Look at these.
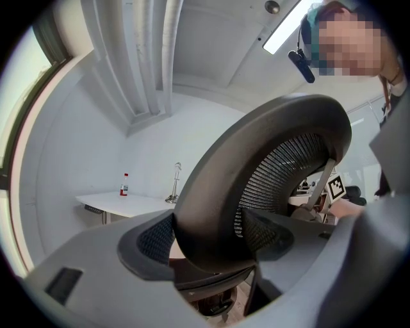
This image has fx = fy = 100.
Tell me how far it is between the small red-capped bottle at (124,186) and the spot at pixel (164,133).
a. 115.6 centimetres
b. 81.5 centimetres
b. 81.5 centimetres
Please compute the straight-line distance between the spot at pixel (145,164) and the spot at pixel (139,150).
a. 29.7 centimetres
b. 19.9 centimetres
b. 19.9 centimetres
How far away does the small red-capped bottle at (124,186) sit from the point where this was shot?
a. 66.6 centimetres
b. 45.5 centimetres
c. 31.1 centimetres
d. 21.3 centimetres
a. 66.6 centimetres
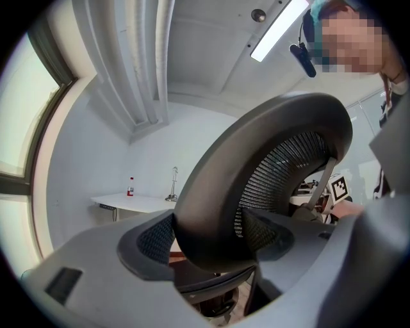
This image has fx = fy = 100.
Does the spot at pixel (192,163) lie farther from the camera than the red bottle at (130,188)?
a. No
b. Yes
b. Yes
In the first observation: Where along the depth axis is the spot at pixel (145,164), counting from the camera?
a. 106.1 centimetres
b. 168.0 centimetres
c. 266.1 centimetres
a. 106.1 centimetres
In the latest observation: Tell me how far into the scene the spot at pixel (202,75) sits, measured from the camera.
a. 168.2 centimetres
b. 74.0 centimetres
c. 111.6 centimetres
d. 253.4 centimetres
a. 168.2 centimetres
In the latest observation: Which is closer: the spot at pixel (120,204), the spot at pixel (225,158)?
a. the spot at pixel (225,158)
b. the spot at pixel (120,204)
a. the spot at pixel (225,158)
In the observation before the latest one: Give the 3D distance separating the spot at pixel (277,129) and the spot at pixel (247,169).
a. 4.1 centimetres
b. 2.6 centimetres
a. 4.1 centimetres
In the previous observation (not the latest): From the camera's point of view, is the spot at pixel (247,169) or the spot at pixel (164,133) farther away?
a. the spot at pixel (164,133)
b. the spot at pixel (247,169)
a. the spot at pixel (164,133)
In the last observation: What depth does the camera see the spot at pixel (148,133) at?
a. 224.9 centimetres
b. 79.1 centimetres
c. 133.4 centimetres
c. 133.4 centimetres
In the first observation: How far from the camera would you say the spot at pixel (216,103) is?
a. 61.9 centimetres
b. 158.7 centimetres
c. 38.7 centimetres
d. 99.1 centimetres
b. 158.7 centimetres
